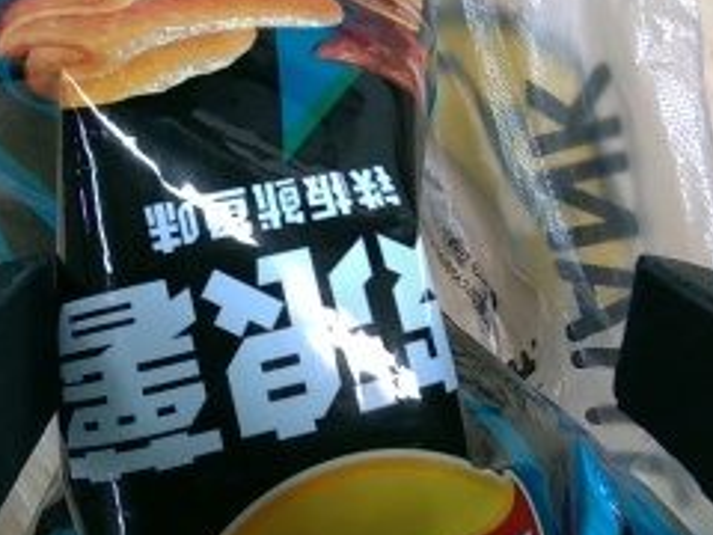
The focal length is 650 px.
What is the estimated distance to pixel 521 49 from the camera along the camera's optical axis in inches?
7.29

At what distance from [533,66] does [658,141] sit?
0.039m

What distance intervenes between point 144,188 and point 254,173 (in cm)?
1.4

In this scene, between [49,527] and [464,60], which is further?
[464,60]

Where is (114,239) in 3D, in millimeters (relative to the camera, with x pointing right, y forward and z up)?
(-30, 78, 4)

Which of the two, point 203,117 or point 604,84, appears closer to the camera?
point 203,117

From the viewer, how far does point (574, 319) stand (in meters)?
0.193

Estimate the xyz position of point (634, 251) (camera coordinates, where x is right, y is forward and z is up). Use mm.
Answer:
(73, 180, 5)

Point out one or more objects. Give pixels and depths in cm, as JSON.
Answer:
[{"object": "chip bag", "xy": [251, 331], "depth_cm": 8.0}]

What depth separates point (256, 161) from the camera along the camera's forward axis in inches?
3.30

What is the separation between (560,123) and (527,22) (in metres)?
0.029

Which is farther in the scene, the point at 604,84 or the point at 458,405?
the point at 604,84

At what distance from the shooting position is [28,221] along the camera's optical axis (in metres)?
0.129

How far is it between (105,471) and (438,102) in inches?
6.02

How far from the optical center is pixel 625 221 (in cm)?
18.0

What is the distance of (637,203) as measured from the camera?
177 millimetres

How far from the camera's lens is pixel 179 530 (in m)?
0.079

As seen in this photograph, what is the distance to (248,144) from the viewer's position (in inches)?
3.33
